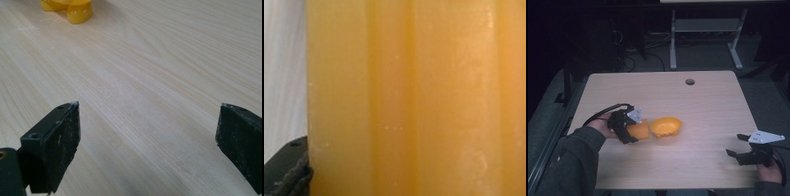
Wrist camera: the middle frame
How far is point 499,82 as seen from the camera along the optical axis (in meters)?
0.075

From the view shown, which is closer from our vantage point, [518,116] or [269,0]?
[518,116]

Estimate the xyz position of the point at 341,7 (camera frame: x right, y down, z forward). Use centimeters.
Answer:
(-1.2, -2.0, 8.1)

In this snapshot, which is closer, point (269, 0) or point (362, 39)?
point (362, 39)

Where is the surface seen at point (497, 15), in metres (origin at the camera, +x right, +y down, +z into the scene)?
(0.023, -0.018, 0.077)

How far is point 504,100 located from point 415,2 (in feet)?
0.094

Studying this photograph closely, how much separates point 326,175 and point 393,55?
3.1 cm

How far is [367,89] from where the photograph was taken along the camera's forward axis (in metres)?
0.079

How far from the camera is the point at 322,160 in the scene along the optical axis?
79 millimetres

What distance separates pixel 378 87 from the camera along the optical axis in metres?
0.078

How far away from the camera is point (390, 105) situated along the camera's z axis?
0.254 ft

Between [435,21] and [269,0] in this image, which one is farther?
[269,0]

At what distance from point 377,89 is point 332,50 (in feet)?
0.044

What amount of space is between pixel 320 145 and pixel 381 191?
0.057ft

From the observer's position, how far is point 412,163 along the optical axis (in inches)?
2.96

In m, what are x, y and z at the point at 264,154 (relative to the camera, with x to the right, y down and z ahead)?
(-0.073, 0.033, 0.201)

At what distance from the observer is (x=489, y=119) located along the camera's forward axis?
0.242 ft

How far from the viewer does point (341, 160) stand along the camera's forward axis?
78 mm

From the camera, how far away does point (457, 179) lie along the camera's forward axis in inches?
2.85

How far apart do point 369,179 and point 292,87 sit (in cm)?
14.0
